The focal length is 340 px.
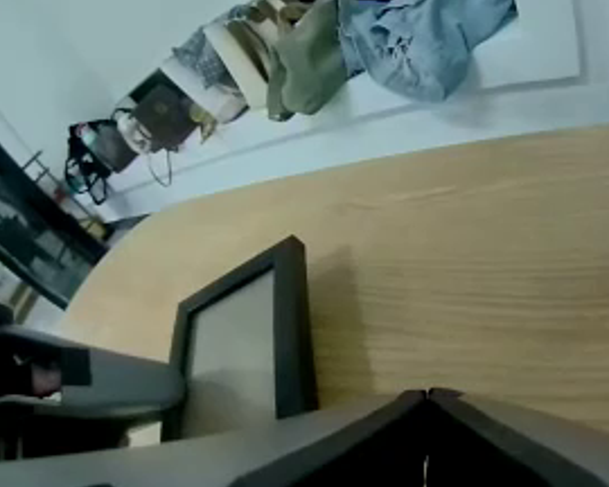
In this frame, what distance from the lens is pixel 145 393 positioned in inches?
6.83

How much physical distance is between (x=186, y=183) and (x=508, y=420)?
4.948 ft

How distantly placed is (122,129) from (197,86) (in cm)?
71.9

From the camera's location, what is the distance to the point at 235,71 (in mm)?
844

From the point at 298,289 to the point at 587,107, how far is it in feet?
2.162

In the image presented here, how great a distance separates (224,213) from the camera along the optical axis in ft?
1.363

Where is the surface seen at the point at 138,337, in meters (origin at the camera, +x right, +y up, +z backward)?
(-0.173, -0.094, -0.361)

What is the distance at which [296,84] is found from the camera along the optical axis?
2.241 feet

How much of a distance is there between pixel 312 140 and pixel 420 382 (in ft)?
2.769

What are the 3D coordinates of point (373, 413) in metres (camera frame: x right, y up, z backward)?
(0.017, -0.050, -0.094)

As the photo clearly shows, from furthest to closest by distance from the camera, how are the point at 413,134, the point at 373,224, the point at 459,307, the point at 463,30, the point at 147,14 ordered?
the point at 147,14
the point at 413,134
the point at 463,30
the point at 373,224
the point at 459,307

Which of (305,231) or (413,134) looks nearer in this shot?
(305,231)

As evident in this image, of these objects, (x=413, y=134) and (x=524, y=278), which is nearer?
(x=524, y=278)

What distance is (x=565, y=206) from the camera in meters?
0.160

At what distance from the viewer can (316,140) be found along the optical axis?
3.012ft

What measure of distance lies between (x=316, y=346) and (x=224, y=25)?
0.845 meters

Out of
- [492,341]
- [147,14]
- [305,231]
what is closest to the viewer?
[492,341]

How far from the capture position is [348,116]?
0.776m

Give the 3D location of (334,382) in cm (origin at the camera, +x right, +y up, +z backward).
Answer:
(1.4, -7.8, -19.0)

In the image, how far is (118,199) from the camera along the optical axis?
201.1 cm

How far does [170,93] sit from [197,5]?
322 mm

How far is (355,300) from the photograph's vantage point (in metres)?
0.217

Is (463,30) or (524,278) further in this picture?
(463,30)
